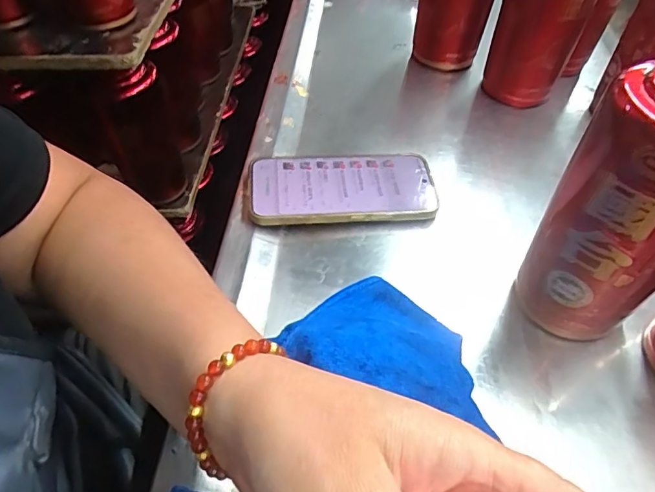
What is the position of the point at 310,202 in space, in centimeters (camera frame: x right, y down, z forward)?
(-1.4, -3.6, 39.8)

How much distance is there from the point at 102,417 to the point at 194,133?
42.9cm

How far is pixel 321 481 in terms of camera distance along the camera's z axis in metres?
0.146

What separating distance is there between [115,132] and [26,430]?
1.212ft

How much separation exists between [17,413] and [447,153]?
1.303 feet

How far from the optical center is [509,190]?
434 millimetres

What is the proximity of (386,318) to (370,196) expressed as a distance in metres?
0.115

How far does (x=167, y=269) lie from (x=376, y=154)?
258 mm

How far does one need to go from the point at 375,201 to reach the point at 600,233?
18.3 cm

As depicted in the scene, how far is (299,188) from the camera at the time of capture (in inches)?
16.18

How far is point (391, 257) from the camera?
403mm

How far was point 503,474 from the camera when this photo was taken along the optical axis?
15.9 cm

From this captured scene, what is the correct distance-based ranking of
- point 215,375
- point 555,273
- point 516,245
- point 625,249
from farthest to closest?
point 516,245 > point 555,273 > point 625,249 > point 215,375

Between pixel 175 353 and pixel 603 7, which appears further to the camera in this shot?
pixel 603 7

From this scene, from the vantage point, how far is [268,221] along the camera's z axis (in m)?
0.391

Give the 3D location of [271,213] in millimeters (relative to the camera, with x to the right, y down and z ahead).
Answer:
(-45, -26, 390)

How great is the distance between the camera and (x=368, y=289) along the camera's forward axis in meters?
0.345

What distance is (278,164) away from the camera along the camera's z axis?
16.87 inches

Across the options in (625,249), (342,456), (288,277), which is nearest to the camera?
(342,456)

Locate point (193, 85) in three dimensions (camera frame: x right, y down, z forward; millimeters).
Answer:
(-193, -230, 699)

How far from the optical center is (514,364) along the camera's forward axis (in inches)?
13.10

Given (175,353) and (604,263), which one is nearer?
(175,353)

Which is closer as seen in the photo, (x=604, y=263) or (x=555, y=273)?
(x=604, y=263)
